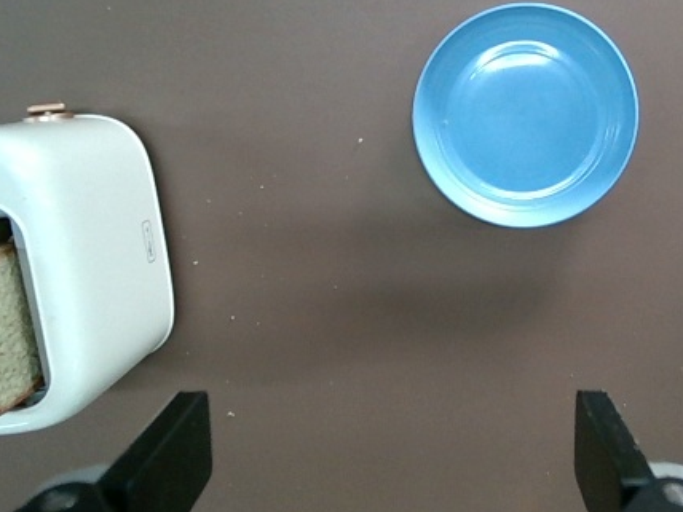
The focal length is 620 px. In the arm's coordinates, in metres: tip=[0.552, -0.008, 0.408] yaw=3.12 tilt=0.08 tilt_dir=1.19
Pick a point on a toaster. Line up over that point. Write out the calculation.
Toaster: pixel (58, 182)
Going straight down, the gripper lands at: (436, 165)
Offset right in the picture: about -0.266 m
Offset up in the picture: about 0.011 m (measured in the arm's xy plane; from this camera angle, the point appears below the landing spot)
Picture right, in the arm's axes = (cos(yaw), sin(yaw)) = (cos(3.12), sin(3.12)) = (-1.000, 0.022)
Picture up, in the arm's axes = (-sin(yaw), cos(yaw)) = (-0.022, -1.000)
Move = offset right * picture right + offset up * picture up = -0.266 * (-1.000, 0.022) + 0.011 * (-0.022, -1.000) = (0.266, -0.017) m
New position = tip + move = (0.552, -0.008) + (0.266, -0.017) = (0.818, -0.025) m
Length of the move = sqrt(0.266^2 + (-0.017)^2) = 0.267 m
Lined up before the move (within 0.02 m)? 0.267 >= 0.02, so no
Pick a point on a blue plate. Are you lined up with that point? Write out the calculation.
Blue plate: pixel (527, 99)
Going straight down, the gripper lands at: (436, 165)
Offset right in the picture: about 0.083 m
Offset up in the picture: about 0.058 m
Picture right, in the arm's axes = (cos(yaw), sin(yaw)) = (cos(3.12), sin(3.12)) = (-1.000, 0.022)
Picture up, in the arm's axes = (-sin(yaw), cos(yaw)) = (-0.022, -1.000)
Move = offset right * picture right + offset up * picture up = 0.083 * (-1.000, 0.022) + 0.058 * (-0.022, -1.000) = (-0.084, -0.056) m
New position = tip + move = (0.552, -0.008) + (-0.084, -0.056) = (0.468, -0.064) m
Length of the move = sqrt((-0.084)^2 + (-0.056)^2) = 0.101 m
Lined up (within 0.02 m)? 0.101 >= 0.02, so no
